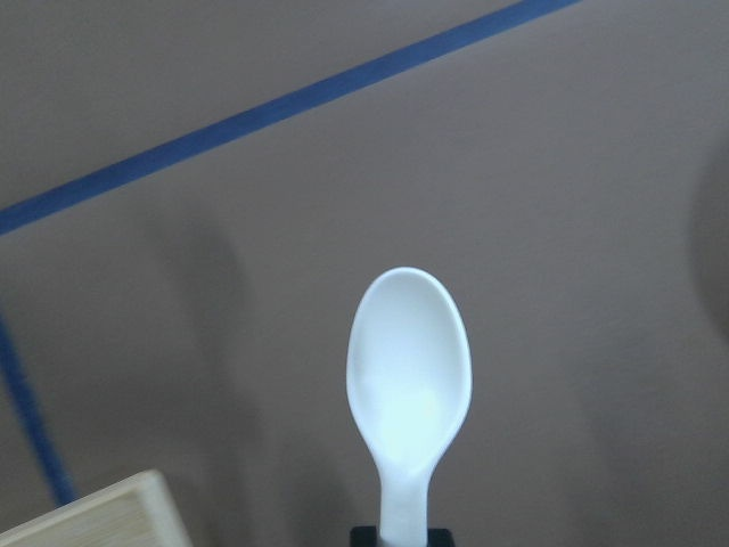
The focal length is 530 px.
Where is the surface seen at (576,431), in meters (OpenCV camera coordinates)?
(0.103, 0.076, 0.259)

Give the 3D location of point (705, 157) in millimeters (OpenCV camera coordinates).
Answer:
(172, -60, 267)

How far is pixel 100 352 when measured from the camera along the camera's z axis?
24.2cm

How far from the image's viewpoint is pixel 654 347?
0.864 feet

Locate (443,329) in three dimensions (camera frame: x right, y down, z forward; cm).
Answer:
(2.3, 1.6, 15.7)

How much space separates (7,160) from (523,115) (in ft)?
0.78

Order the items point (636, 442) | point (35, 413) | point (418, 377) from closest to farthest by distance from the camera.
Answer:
point (418, 377) → point (35, 413) → point (636, 442)

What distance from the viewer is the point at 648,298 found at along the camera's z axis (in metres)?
0.26

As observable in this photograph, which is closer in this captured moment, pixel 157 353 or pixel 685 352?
pixel 157 353

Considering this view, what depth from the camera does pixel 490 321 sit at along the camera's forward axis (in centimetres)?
25.6

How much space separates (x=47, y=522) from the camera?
0.753 ft

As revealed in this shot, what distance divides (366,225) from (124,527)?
6.84 inches

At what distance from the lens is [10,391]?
0.24m

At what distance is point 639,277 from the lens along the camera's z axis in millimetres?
263

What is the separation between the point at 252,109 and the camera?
25.0 cm

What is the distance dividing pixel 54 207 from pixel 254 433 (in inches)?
5.45

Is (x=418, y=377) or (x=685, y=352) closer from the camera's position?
(x=418, y=377)

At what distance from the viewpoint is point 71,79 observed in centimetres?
24.2

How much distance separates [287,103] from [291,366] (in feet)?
0.41

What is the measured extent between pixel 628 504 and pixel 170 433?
22.3cm

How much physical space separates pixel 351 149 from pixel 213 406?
13.6 centimetres

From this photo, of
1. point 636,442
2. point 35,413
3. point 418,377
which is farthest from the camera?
point 636,442

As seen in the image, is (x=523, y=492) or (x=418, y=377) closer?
(x=418, y=377)
